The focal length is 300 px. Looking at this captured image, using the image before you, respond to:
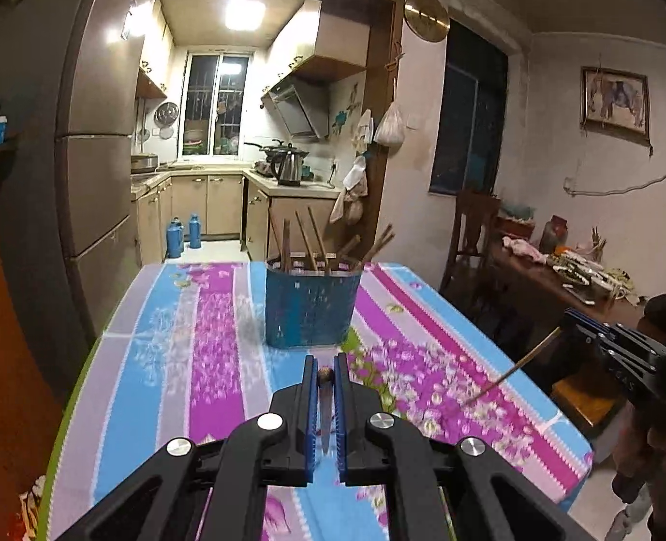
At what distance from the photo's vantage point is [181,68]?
253.1 cm

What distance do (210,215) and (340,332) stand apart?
2.895m

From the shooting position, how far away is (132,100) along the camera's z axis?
87.6 cm

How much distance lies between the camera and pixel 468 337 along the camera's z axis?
584 millimetres

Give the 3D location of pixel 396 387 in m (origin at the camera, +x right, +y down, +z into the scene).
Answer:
(0.101, 0.180, 0.431)

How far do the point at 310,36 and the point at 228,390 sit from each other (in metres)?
2.013

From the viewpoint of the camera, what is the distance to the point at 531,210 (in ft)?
6.324

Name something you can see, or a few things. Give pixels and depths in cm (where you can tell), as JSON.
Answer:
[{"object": "single chopstick", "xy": [326, 410]}, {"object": "wooden chair", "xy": [470, 241], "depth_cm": 204.6}, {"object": "blue perforated utensil holder", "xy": [309, 306], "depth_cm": 45.8}, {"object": "cluttered side table", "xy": [567, 275], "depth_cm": 99.1}]

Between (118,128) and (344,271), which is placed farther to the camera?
(118,128)

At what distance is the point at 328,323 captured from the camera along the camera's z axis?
1.586 feet

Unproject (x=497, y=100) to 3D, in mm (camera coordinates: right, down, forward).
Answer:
(1354, -1403, 1872)

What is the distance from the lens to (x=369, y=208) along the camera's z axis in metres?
1.737

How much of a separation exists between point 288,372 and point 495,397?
350 mm

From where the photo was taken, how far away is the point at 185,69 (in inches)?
101.52

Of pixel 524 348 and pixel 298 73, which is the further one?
pixel 298 73

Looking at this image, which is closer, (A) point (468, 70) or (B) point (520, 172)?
(A) point (468, 70)

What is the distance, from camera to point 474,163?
2014 mm

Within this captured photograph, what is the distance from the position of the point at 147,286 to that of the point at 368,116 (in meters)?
1.506
